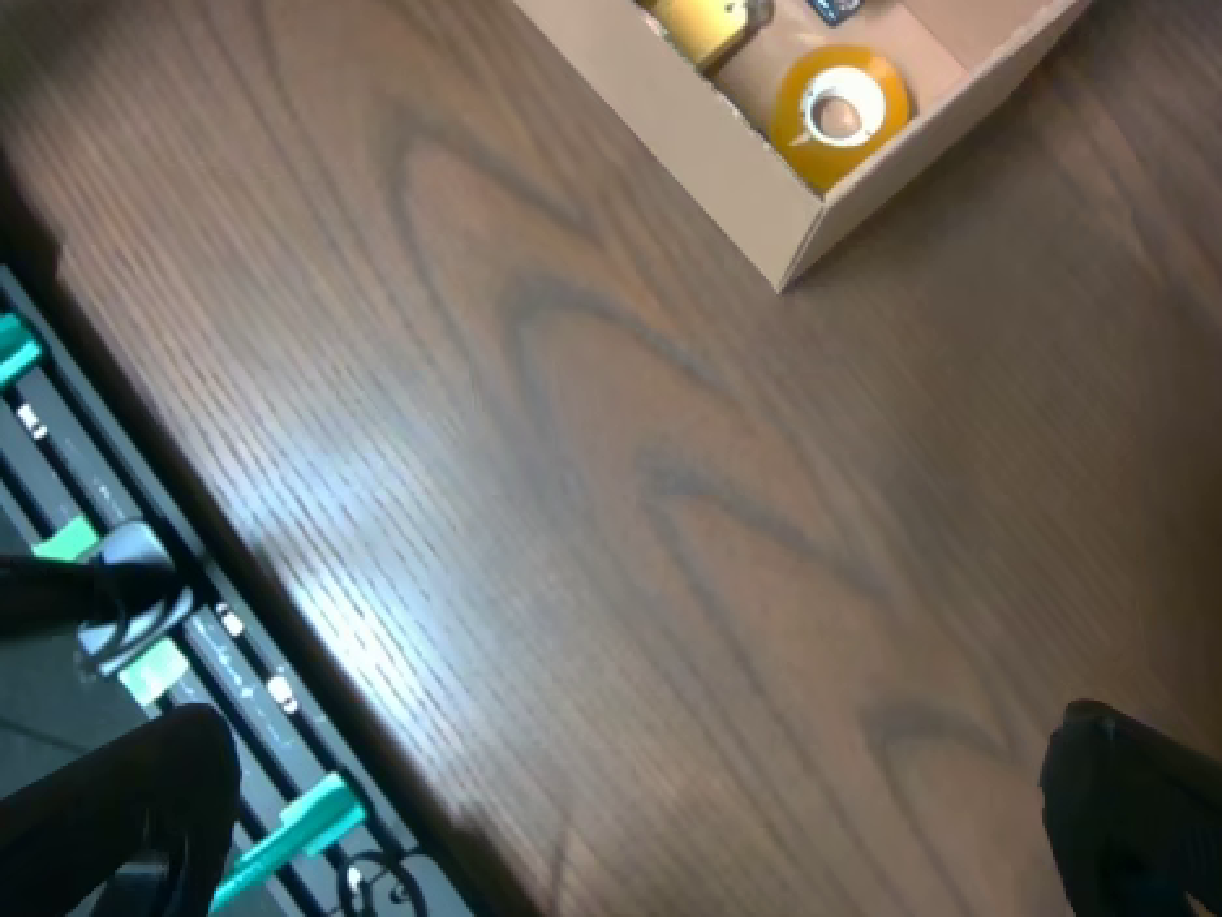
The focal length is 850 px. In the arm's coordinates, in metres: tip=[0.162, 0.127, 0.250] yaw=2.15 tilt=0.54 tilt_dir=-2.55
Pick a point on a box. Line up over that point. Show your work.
Box: at (962, 42)
Where the gripper would land: (637, 611)
Gap right in the image ≈ 0.143 m
Gap up in the image ≈ 0.248 m
Image right, in the arm's axes = (cos(yaw), sin(yaw)) = (cos(2.15), sin(2.15)) = (-0.547, 0.837)
Image up, in the arm's axes = (-sin(yaw), cos(yaw)) = (-0.837, -0.547)
Move = gap right × image right + gap up × image up = 0.143 × (-0.547, 0.837) + 0.248 × (-0.837, -0.547) = (-0.286, -0.016) m
New position = tip + move = (0.162, 0.127) + (-0.286, -0.016) = (-0.124, 0.111) m
Length of the move = √((-0.286)² + (-0.016)²) = 0.286 m
Lined up before the move (within 0.02 m)? 0.286 ≥ 0.02, so no
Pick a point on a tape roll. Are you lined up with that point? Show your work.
Tape roll: at (840, 108)
Where the gripper would land: (637, 611)
Gap right in the image ≈ 0.085 m
Gap up in the image ≈ 0.212 m
Image right, in the arm's axes = (cos(yaw), sin(yaw)) = (cos(2.15), sin(2.15)) = (-0.547, 0.837)
Image up, in the arm's axes = (-sin(yaw), cos(yaw)) = (-0.837, -0.547)
Move = gap right × image right + gap up × image up = 0.085 × (-0.547, 0.837) + 0.212 × (-0.837, -0.547) = (-0.224, -0.045) m
New position = tip + move = (0.162, 0.127) + (-0.224, -0.045) = (-0.062, 0.082) m
Length of the move = √((-0.224)² + (-0.045)²) = 0.228 m
Lined up (within 0.02 m)? 0.228 ≥ 0.02, so no
